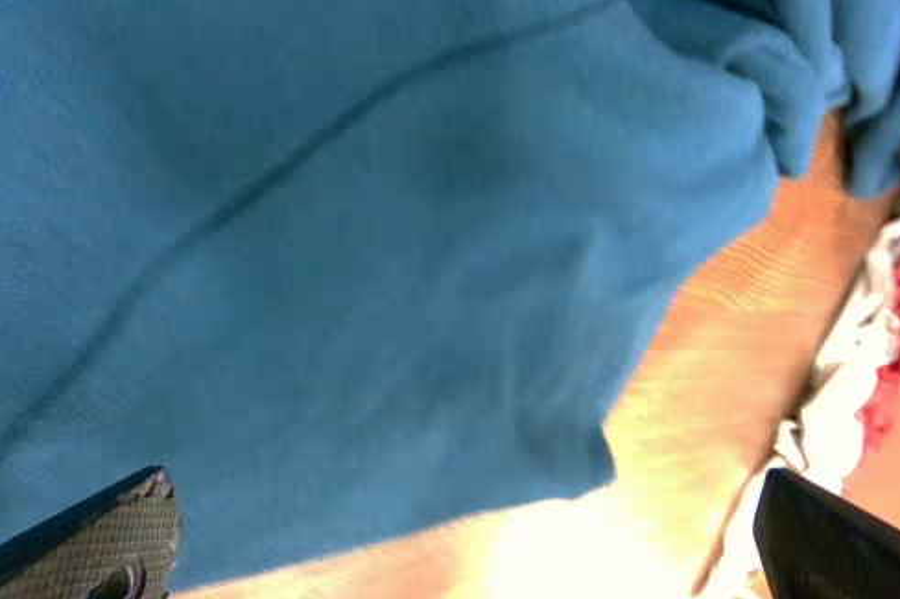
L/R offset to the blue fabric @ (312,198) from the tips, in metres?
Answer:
Just about 0.033 metres to the left.
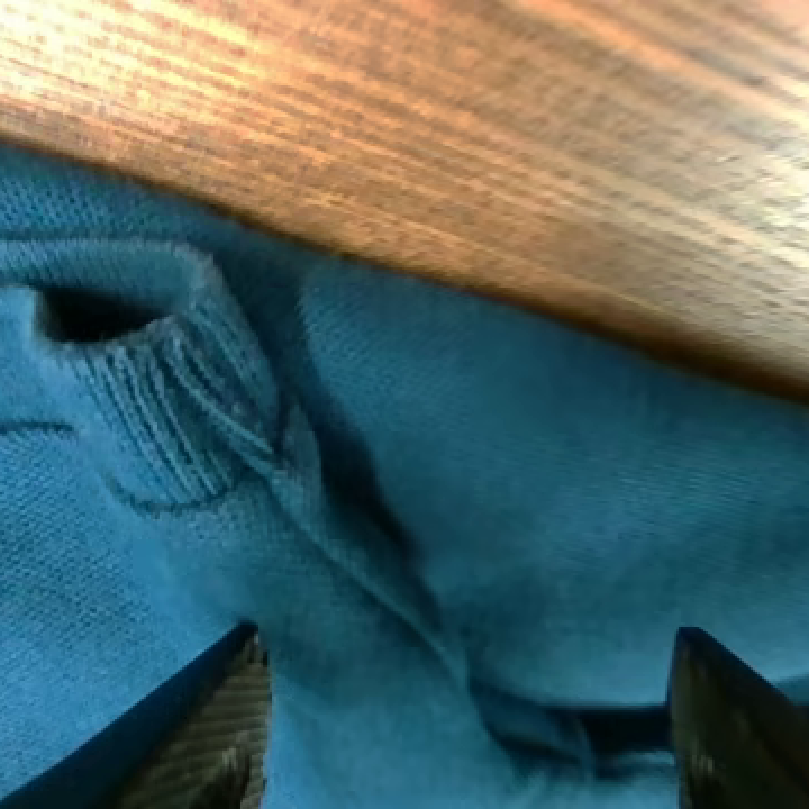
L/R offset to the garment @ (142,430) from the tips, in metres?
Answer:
Just about 0.043 metres to the left.
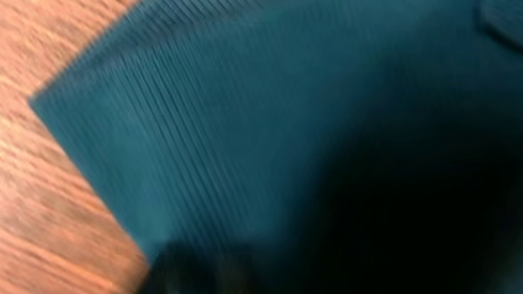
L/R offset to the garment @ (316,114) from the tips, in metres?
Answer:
Just about 0.025 metres to the right.
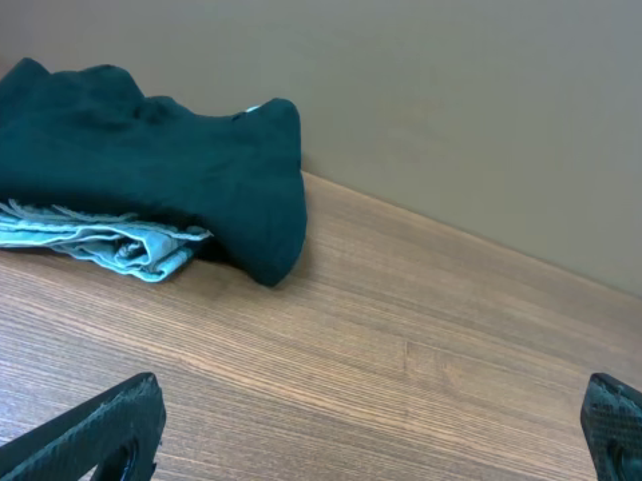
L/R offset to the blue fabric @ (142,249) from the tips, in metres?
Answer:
Just about 0.181 metres to the left.
